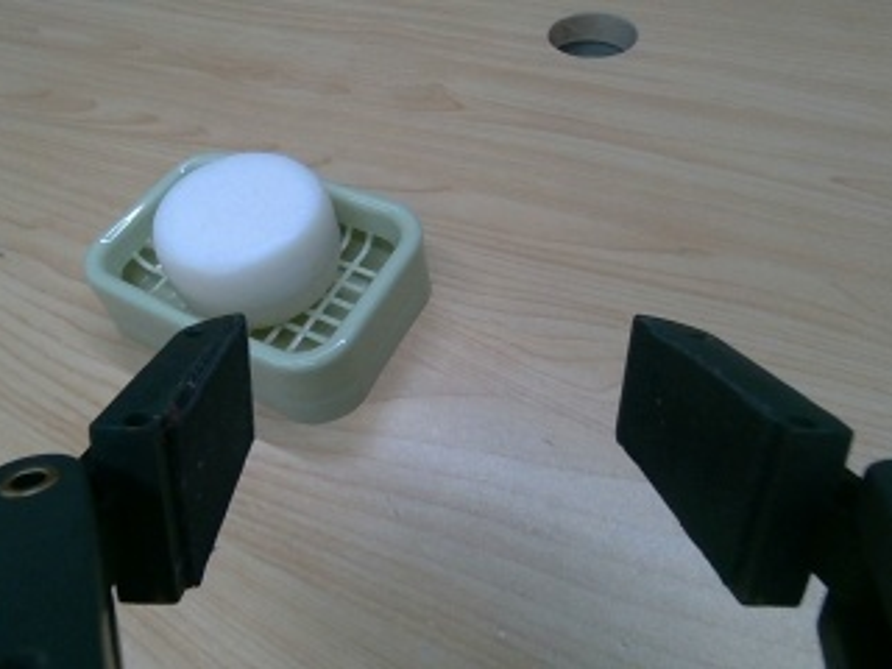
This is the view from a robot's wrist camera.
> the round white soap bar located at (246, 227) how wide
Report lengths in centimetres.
Around 6.3 cm, I'd say.
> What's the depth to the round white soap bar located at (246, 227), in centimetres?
Approximately 20.6 cm.
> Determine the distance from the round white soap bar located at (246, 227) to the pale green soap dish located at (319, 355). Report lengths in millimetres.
They're about 51 mm apart.
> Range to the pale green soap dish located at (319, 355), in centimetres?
It's roughly 19.5 cm from the lens.
